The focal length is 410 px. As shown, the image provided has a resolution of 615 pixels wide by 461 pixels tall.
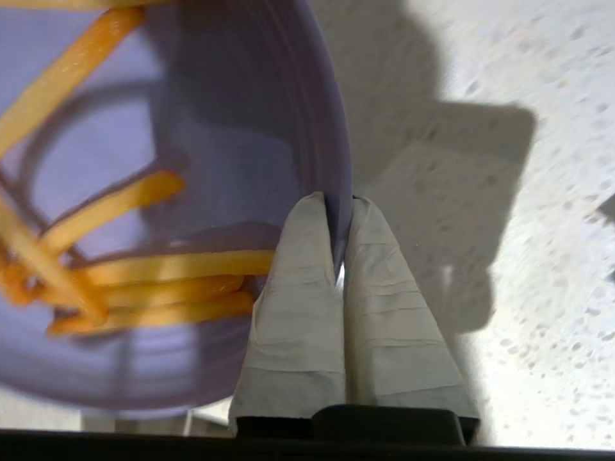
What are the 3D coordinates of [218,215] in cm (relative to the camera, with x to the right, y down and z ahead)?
(-3.5, -0.6, 16.1)

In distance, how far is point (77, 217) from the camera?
0.159m

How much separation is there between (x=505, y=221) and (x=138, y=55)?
139 millimetres

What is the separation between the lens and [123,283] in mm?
171

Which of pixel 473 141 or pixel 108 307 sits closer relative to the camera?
pixel 473 141

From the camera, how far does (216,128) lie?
5.79 inches

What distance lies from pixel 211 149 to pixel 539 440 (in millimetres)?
191

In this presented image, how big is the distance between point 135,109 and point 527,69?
12.9 centimetres

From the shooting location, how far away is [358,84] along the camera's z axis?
12.8 cm

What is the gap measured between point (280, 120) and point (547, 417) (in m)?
0.172

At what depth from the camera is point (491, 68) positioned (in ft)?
0.403

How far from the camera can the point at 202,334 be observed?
0.177 meters

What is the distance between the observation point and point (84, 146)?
15.1 cm

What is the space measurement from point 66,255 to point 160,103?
0.078 meters

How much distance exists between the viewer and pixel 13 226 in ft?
0.514

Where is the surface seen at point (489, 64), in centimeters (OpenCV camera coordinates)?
(5.4, -4.9, 12.2)

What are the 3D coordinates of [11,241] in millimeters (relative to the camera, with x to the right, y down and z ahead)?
(-117, 4, 156)

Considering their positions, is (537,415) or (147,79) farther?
(537,415)

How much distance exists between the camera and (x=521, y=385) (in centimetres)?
17.6

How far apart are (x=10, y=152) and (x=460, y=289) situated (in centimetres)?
18.0
